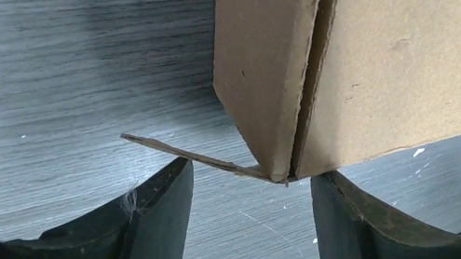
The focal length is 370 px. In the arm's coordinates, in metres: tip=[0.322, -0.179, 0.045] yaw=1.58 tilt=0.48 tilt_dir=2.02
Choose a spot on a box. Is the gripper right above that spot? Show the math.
Box: pixel (385, 20)
Spot straight below the gripper: (219, 116)
Error right in the image ≈ 0.025 m
Error up in the image ≈ 0.070 m
Image right, in the arm's axes = (cos(yaw), sin(yaw)) = (cos(1.58), sin(1.58)) = (-0.009, 1.000)
Image up, in the arm's axes = (-sin(yaw), cos(yaw)) = (-1.000, -0.009)
Move = error right · image right + error up · image up = 0.025 · (-0.009, 1.000) + 0.070 · (-1.000, -0.009) = (-0.070, 0.024) m
New position = tip + move = (0.322, -0.179) + (-0.070, 0.024) = (0.252, -0.155) m
Distance to move = √((-0.070)² + 0.024²) = 0.074 m
Lined up (within 0.02 m)? 0.074 ≥ 0.02, so no
